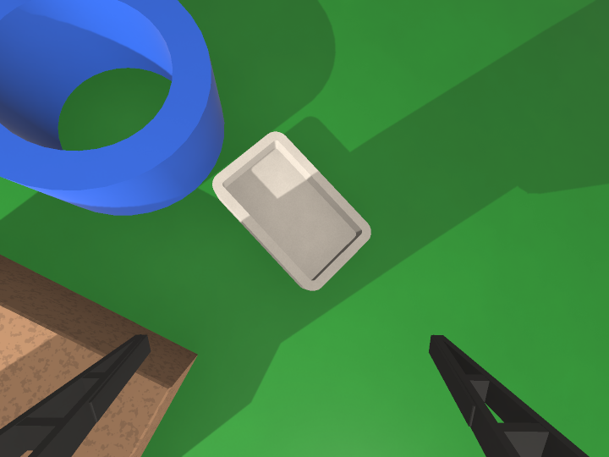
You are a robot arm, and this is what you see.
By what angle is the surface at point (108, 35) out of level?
90 degrees

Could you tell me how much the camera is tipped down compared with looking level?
77 degrees

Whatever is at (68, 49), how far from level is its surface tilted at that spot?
90 degrees

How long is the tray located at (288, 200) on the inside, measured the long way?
7.3cm

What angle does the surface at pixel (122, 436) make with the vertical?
90 degrees

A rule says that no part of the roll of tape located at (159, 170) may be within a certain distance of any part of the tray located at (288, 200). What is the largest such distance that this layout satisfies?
0.9cm

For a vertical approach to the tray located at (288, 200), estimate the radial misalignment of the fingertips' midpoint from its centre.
6.2cm

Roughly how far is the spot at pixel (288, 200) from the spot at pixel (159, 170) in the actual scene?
7.2cm

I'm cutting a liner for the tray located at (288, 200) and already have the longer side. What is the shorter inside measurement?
4.1cm

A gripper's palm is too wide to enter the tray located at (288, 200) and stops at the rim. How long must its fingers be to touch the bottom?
1.1cm

